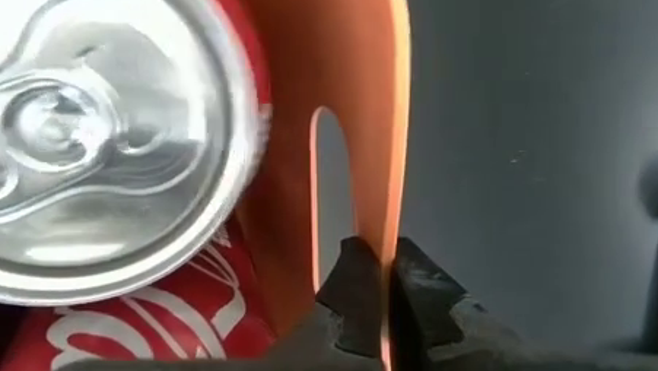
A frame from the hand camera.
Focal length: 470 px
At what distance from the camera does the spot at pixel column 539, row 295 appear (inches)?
11.2 in

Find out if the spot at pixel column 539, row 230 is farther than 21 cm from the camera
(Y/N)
Y

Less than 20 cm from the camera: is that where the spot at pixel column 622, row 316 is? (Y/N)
N

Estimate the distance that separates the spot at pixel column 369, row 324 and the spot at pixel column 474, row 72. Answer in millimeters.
176 mm

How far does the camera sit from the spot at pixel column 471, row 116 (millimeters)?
225 mm

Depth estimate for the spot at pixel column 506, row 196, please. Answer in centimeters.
25.0 cm

